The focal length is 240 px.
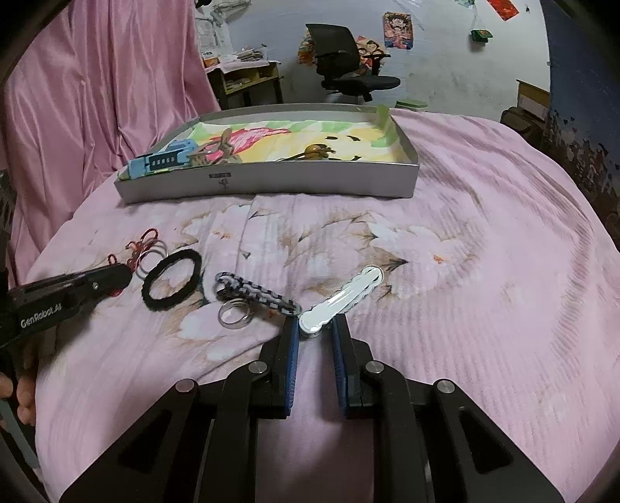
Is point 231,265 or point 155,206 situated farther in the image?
point 155,206

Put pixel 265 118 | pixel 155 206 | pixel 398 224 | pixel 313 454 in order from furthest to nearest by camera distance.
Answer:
pixel 265 118
pixel 155 206
pixel 398 224
pixel 313 454

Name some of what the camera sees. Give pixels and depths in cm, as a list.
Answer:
- white hair clip [341, 299]: 11.8 cm

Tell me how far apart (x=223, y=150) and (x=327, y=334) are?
21.8 centimetres

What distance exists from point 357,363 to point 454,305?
6.8 centimetres

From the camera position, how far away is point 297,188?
19.9cm

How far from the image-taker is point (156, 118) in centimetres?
65.7

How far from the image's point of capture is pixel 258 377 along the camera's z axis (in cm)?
7.0

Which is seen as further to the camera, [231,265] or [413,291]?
[231,265]

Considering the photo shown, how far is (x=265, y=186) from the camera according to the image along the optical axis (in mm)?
200

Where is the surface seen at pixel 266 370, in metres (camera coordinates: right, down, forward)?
(-0.015, 0.037, 0.073)

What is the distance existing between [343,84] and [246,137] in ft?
4.493

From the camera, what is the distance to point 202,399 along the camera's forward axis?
0.197 feet

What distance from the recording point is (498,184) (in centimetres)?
18.7

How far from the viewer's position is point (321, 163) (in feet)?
0.588

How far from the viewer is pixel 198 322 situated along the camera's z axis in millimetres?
119

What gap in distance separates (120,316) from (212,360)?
3.56 inches

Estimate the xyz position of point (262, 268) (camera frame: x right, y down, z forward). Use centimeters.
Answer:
(-3.0, 0.4, 14.1)
